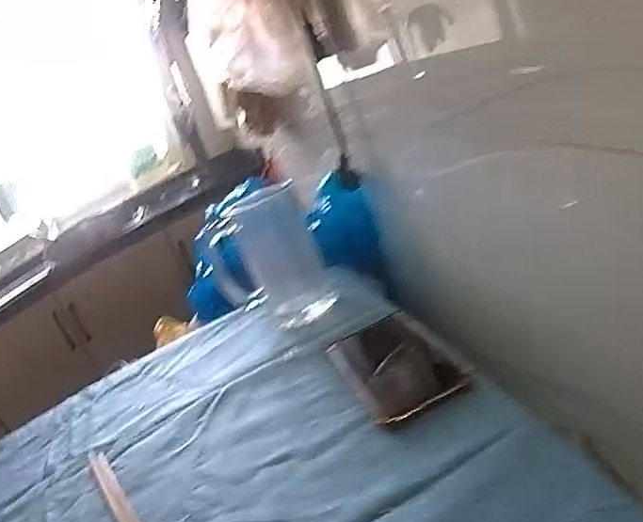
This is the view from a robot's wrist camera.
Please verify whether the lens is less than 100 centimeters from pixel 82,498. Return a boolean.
true
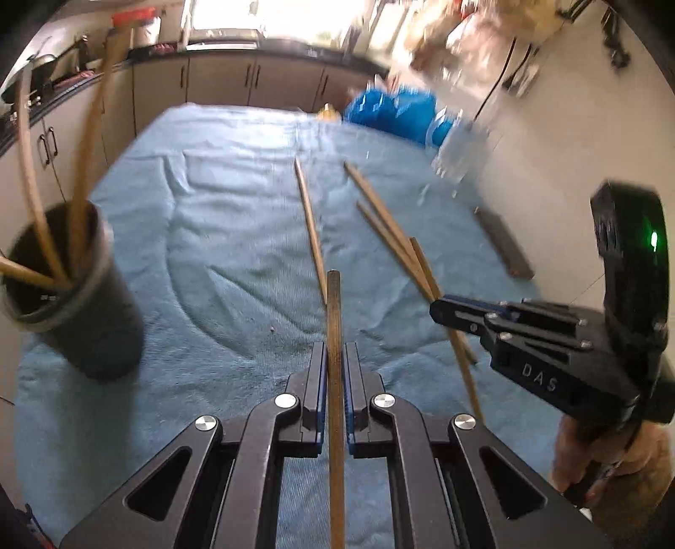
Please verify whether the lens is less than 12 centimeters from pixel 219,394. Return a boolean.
false
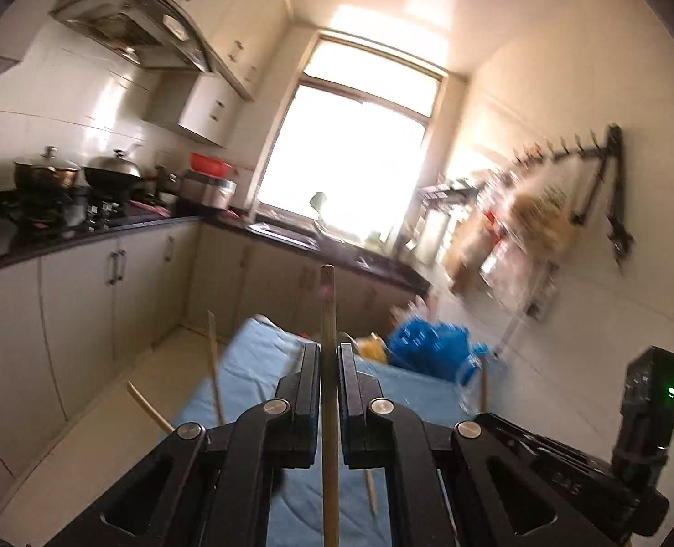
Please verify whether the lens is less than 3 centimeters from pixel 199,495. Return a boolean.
false
